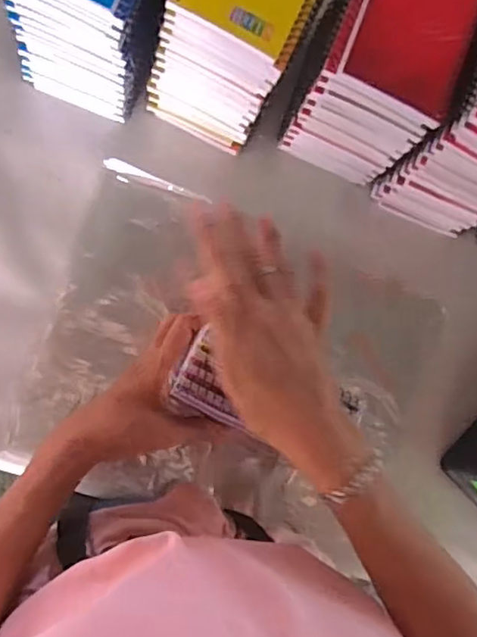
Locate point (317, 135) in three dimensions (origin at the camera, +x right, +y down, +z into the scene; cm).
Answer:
(6.3, -14.8, 50.3)

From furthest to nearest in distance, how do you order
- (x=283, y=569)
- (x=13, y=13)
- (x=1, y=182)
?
1. (x=1, y=182)
2. (x=13, y=13)
3. (x=283, y=569)

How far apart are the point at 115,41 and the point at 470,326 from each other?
0.392m

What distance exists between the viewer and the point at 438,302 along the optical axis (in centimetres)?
56.8

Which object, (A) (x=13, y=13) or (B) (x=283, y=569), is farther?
(A) (x=13, y=13)

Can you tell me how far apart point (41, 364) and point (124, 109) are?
22.9cm

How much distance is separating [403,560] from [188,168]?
0.368 metres

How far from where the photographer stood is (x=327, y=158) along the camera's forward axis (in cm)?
53.7

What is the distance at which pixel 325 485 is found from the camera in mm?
347

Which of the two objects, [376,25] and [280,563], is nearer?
[280,563]

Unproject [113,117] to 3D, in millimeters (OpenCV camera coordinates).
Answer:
(-109, -170, 510)

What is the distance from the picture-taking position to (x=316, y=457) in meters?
0.351

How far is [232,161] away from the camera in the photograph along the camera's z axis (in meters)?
0.539

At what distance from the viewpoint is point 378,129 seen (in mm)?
465

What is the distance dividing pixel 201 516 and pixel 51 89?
370 mm

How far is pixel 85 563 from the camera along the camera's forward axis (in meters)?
0.350

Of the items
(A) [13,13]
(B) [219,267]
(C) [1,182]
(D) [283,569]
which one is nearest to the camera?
(D) [283,569]

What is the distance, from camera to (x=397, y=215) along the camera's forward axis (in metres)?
0.566

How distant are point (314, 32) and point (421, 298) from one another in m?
0.252

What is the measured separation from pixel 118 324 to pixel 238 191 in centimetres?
16.8

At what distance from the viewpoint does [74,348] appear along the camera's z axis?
0.483 meters

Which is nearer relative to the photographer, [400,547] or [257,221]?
[400,547]

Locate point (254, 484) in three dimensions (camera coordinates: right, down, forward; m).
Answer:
(0.014, 0.147, 0.504)
